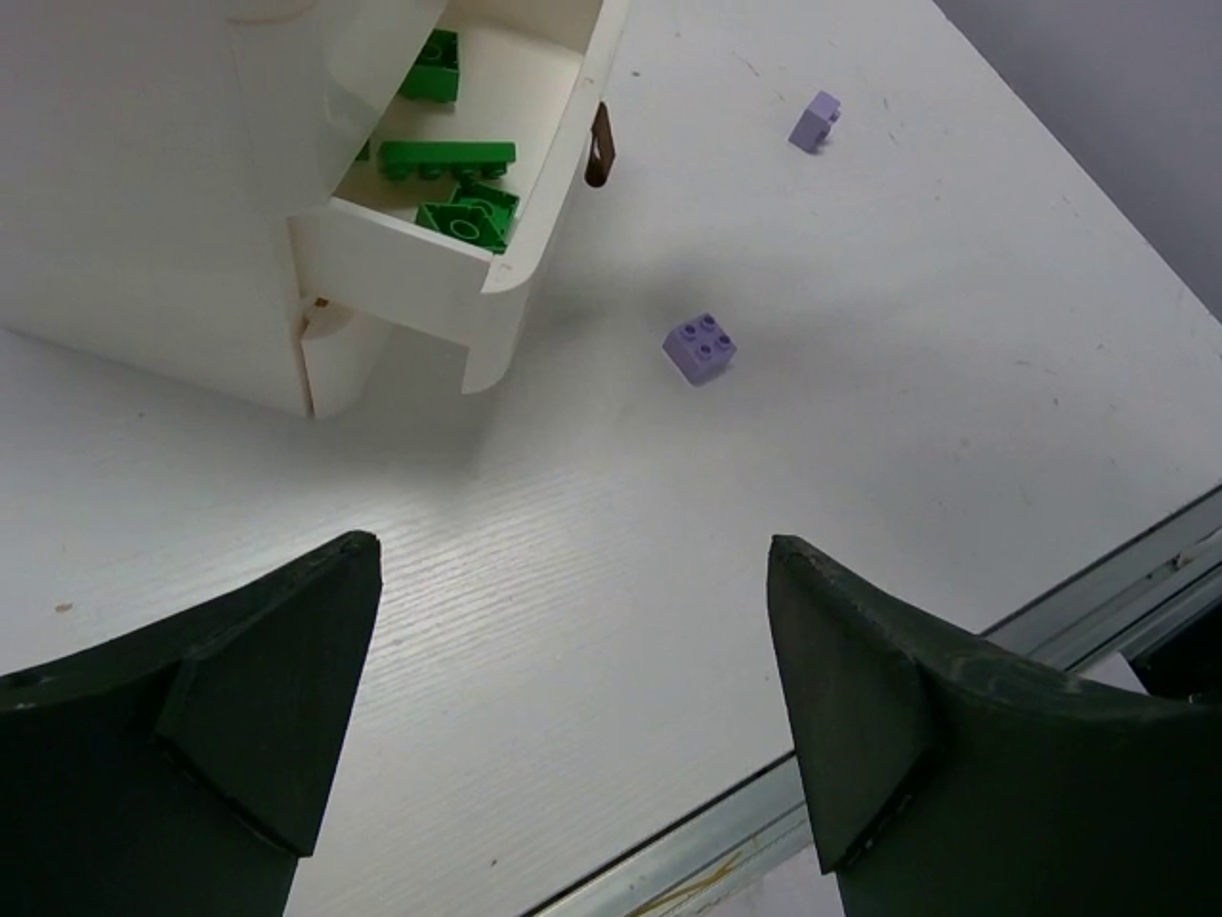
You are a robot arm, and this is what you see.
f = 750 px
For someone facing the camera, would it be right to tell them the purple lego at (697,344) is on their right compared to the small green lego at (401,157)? No.
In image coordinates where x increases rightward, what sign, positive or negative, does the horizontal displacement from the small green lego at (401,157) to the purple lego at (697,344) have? Positive.
